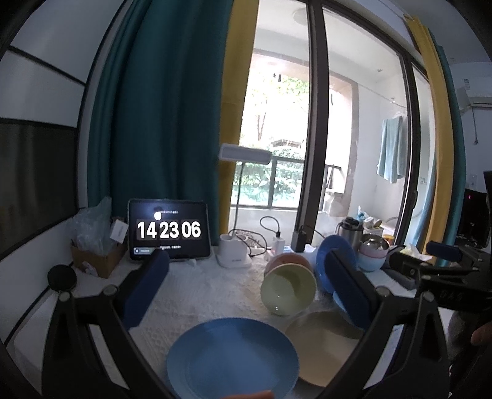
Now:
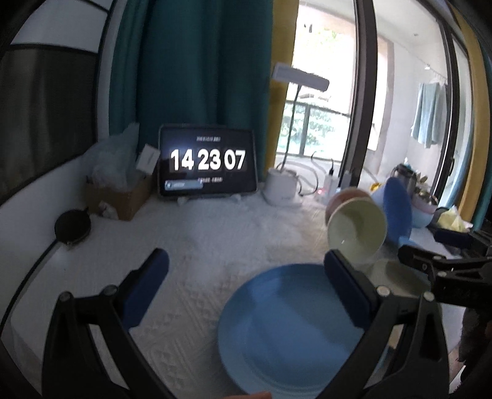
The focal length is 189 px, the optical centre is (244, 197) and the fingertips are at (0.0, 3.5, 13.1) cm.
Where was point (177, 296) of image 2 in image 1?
[142, 337]
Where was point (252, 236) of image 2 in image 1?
[202, 294]
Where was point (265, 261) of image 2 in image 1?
[210, 315]
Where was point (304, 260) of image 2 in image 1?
[242, 314]
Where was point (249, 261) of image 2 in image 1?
[196, 314]
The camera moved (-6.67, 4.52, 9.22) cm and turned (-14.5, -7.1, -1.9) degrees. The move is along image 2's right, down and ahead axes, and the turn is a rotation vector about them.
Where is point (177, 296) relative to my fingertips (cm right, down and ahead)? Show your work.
Same point in image 1: (142, 337)
Lens distortion: too large to triangulate
Estimated depth ≈ 20.5 cm
Right of the camera ≈ -8.5 cm
Down from the camera ≈ 12.5 cm
Offset = (right, down, depth) - fingertips = (-8.5, 12.5, 20.5) - (0.0, 3.5, 13.1) = (-8.5, 9.0, 7.4) cm
Between the fingers? no
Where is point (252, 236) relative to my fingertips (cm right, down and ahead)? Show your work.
Same point in image 1: (202, 294)
Lens distortion: too large to triangulate
Estimated depth ≈ 34.3 cm
Right of the camera = (x - centre x) × depth / focal length = (252 - 244) × 34.3 / 189 = 1.5 cm
Down from the camera = (y - centre y) × depth / focal length = (236 - 197) × 34.3 / 189 = 7.1 cm
Offset = (right, down, depth) - fingertips = (1.5, 7.1, 34.3) - (0.0, 3.5, 13.1) = (1.5, 3.6, 21.2) cm
Between the fingers? no
